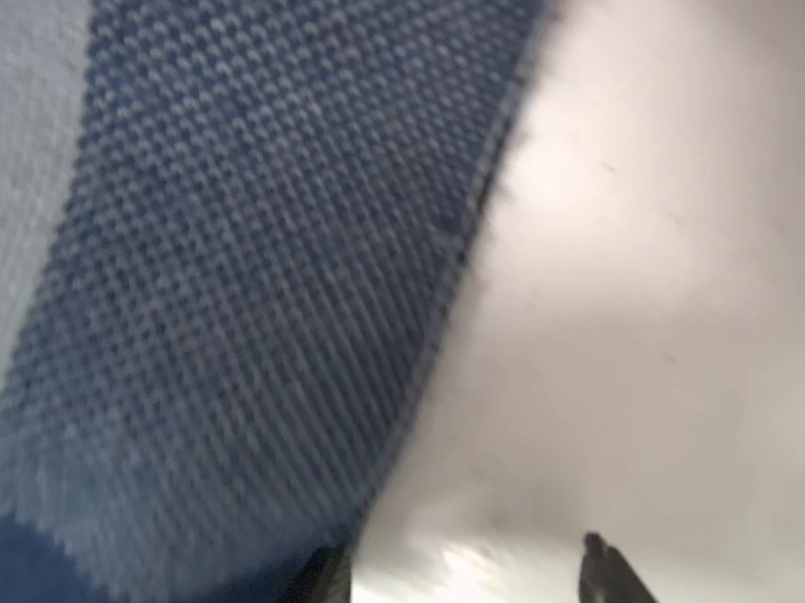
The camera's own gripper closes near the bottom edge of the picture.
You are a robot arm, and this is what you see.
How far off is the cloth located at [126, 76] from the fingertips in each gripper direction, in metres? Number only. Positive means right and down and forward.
(-0.047, -0.080, 0.012)
